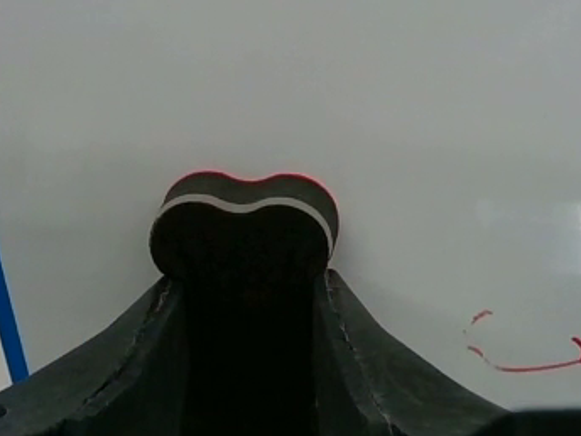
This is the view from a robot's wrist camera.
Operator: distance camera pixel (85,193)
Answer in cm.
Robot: 15.3 cm
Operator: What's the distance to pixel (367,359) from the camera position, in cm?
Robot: 9.7 cm
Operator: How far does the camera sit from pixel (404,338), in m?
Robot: 0.159 m
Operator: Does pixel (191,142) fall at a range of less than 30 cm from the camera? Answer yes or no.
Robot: Yes
